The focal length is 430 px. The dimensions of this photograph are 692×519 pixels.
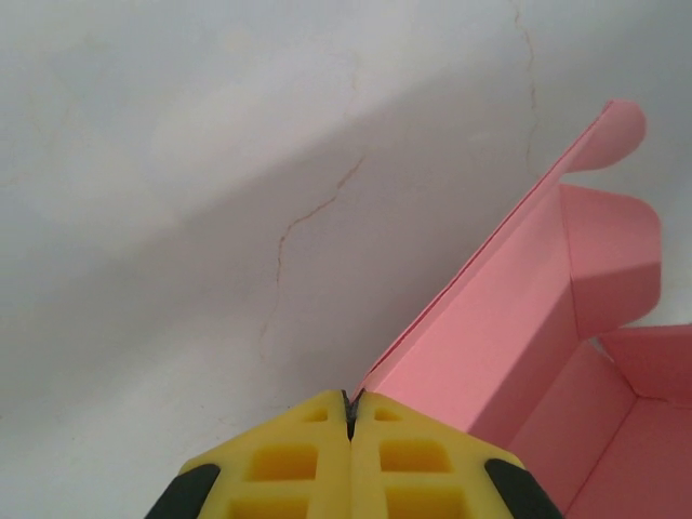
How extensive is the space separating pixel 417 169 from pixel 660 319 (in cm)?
16.3

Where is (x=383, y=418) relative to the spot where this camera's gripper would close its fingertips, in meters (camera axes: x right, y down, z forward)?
(0.005, -0.004, -0.013)

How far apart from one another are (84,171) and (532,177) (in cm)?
25.7

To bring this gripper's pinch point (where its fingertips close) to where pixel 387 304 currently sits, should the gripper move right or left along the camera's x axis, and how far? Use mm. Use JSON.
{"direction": "right", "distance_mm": 20}

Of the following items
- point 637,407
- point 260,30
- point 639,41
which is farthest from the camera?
point 639,41

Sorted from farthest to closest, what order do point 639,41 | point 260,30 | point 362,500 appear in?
point 639,41
point 260,30
point 362,500

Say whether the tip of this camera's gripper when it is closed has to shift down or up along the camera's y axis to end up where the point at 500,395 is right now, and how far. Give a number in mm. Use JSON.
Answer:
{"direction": "down", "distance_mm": 26}

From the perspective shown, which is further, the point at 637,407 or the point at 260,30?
the point at 260,30

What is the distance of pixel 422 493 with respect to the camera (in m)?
0.06

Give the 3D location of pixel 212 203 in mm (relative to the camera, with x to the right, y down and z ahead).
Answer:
(-73, -30, 233)

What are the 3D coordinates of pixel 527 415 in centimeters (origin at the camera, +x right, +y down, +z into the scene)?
(8.7, 7.5, 20.3)

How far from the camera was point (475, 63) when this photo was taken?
27.4cm

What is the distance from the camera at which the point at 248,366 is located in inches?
8.40

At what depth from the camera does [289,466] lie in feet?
0.24

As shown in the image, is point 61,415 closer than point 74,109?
Yes

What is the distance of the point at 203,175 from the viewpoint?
236mm

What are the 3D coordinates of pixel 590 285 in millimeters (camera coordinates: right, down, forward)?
(121, 13, 208)

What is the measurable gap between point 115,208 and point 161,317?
0.07 m

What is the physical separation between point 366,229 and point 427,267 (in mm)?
40

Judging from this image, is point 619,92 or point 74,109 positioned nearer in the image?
point 74,109

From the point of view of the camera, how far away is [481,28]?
28.1 centimetres

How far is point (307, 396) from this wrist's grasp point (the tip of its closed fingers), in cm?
12.5

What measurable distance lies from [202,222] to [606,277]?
0.21 metres

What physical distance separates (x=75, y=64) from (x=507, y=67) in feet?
0.87

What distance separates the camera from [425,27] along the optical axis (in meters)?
0.28

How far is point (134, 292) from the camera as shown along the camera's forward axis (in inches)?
8.54

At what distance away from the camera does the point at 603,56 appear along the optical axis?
0.29m
